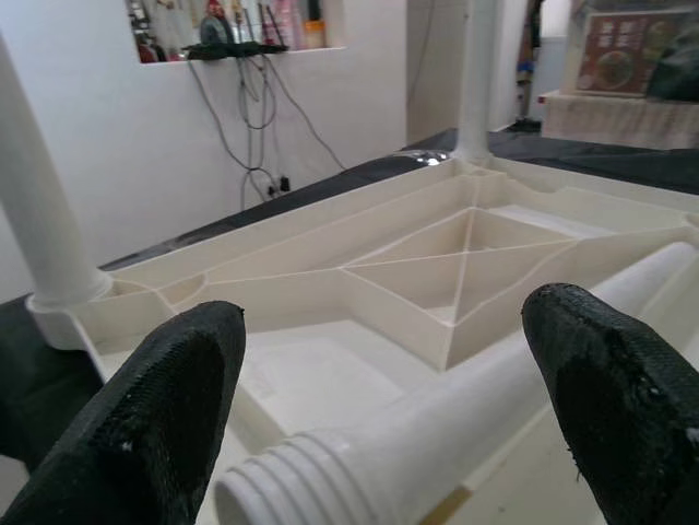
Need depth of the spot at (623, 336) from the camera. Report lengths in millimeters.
Seen from the camera, the spot at (623, 336) lies at a depth of 71 mm.
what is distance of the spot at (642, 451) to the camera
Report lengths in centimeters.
The distance from the camera to the spot at (642, 451) is 6.4 cm.
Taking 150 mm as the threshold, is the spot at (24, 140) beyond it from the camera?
yep
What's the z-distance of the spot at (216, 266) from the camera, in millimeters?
From the viewpoint of this photo, the spot at (216, 266) is 372 mm away.
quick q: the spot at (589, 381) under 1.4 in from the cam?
nope
